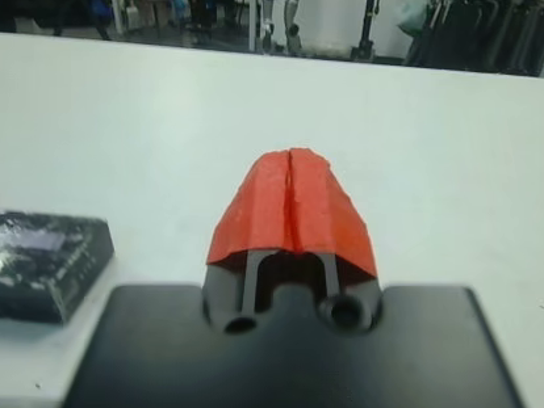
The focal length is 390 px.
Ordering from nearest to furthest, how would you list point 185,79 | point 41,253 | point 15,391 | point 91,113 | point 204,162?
1. point 15,391
2. point 41,253
3. point 204,162
4. point 91,113
5. point 185,79

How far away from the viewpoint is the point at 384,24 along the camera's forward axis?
9.624ft

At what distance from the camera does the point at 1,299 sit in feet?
0.626

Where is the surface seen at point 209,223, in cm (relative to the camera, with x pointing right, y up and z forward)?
(-4.3, -1.4, 27.5)

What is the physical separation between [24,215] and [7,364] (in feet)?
0.289

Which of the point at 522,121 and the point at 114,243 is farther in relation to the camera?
the point at 522,121

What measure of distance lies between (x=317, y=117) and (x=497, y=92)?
31.0 centimetres

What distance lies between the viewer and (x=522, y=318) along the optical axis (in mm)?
216

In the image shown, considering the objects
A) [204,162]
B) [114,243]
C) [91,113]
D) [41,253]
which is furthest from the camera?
[91,113]

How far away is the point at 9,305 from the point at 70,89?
37.4 centimetres

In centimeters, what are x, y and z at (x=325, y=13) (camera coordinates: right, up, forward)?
(40.6, 145.2, 294.1)

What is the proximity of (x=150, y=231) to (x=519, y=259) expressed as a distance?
0.248 m

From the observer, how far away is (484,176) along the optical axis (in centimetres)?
35.2

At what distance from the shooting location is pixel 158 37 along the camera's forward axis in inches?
123.91

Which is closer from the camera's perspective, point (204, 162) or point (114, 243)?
point (114, 243)

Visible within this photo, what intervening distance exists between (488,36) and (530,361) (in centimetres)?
198.0

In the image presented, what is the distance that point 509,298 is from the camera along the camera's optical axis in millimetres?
227

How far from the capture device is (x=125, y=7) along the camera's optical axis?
3102 millimetres

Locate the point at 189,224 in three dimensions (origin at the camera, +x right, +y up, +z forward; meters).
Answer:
(-0.057, -0.014, 0.273)

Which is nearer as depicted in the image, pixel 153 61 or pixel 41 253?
pixel 41 253

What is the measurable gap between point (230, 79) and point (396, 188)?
12.76 inches

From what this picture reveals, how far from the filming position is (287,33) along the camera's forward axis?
8.467 feet

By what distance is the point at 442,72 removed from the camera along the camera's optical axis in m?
0.640
